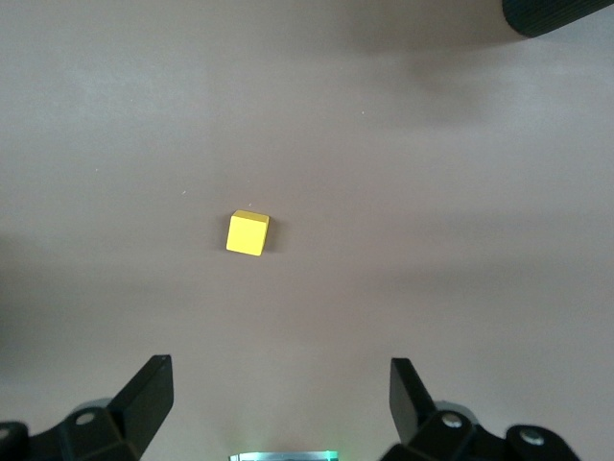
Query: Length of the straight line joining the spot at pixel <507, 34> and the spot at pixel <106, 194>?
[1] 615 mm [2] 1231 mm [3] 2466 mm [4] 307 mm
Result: [1]
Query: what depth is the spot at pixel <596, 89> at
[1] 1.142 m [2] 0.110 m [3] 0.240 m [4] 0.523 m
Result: [4]
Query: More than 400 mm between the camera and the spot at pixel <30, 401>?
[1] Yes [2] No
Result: [1]
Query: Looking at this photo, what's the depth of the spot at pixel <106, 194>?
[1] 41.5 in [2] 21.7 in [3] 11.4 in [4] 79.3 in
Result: [2]
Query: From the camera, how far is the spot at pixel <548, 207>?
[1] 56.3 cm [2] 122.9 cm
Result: [1]
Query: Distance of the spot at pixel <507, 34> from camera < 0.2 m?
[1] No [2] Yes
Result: [1]
